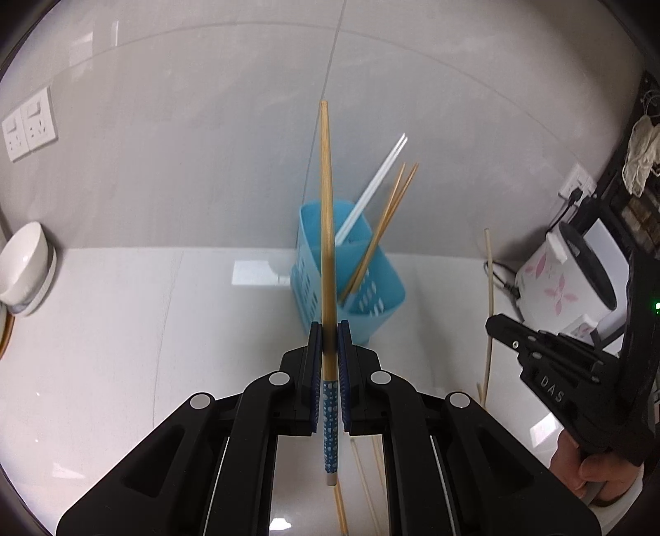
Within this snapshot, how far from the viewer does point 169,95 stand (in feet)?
0.609

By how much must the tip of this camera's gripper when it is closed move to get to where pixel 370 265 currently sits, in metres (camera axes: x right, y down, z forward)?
(0.051, -0.043, 0.166)

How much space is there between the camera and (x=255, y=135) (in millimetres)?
253

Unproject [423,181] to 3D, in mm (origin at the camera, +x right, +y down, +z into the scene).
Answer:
(138, -131, 331)

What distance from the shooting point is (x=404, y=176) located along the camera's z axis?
0.321 metres

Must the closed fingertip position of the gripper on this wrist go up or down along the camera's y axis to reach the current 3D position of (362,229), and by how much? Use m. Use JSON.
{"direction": "up", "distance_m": 0.087}

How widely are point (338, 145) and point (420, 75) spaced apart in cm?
13.5

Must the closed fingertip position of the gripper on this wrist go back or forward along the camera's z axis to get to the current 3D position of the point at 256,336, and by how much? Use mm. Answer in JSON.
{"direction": "forward", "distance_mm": 187}

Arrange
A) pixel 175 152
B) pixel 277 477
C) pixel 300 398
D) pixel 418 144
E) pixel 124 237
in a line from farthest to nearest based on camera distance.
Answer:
pixel 124 237, pixel 418 144, pixel 175 152, pixel 277 477, pixel 300 398

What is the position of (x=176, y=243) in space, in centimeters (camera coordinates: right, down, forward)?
(-24.9, -4.8, 36.6)

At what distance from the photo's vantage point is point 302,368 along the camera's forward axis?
0.283ft

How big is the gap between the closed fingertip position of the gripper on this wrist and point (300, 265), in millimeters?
183

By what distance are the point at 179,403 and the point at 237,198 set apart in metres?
0.276

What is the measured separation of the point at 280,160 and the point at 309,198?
0.072 metres

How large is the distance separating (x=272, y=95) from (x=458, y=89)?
0.217m

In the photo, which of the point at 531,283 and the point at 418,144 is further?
the point at 531,283

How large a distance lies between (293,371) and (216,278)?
0.315 m

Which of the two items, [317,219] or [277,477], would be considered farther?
[317,219]

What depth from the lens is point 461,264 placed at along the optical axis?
48.8 cm

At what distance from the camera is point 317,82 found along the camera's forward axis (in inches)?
8.33

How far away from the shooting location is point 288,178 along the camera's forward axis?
1.007ft

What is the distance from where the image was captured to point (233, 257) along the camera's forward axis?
38.8cm

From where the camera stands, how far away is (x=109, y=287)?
299 millimetres

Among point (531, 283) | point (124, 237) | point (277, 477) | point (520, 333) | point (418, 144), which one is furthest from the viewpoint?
point (531, 283)

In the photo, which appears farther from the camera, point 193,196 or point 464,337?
point 464,337

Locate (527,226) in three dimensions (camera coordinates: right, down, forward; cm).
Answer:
(44.7, -10.3, 43.0)

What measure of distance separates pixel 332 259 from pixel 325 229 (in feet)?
0.053
